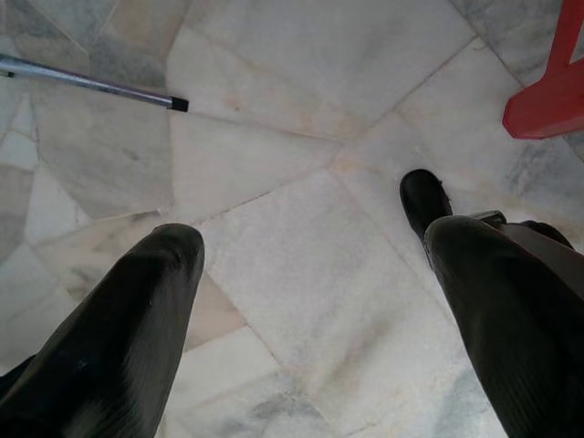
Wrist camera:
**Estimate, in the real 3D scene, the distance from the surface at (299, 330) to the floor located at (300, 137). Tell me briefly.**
They're about 36.2 centimeters apart.

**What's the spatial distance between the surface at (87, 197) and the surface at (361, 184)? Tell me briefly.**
Roughly 56.5 centimeters.

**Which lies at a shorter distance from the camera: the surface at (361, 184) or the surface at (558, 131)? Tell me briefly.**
The surface at (558, 131), by the look of it.

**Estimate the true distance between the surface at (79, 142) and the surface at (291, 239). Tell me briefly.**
Best guess: 47.8 centimeters.

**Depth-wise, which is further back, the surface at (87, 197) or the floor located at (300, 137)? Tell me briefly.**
The surface at (87, 197).

